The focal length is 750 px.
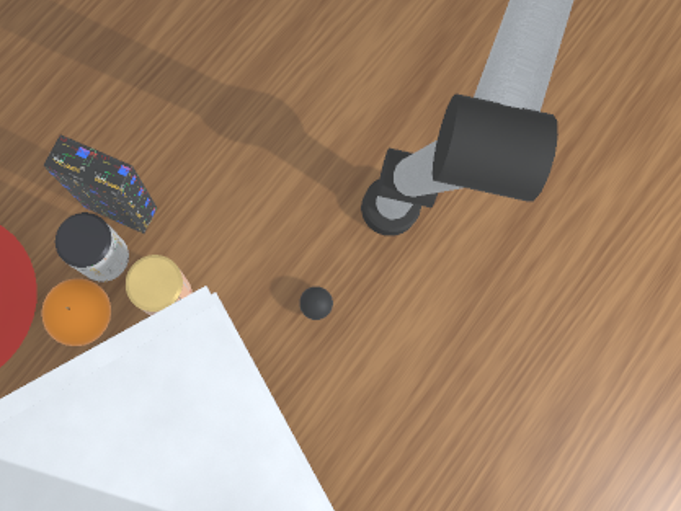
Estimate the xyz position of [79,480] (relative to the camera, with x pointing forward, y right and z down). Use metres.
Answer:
(0.466, -0.163, 0.141)

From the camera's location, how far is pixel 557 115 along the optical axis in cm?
106.5

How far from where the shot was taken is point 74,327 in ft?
2.883

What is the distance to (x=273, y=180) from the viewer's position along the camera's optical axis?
1009mm

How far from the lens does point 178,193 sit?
993 millimetres

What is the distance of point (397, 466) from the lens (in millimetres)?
960

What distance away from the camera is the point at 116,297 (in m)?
0.961

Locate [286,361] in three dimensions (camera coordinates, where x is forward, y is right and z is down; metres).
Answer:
(0.969, -0.070, 0.135)

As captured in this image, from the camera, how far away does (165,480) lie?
1.545 feet

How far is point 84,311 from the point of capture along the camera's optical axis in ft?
2.890

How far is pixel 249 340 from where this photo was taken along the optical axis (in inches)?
38.13
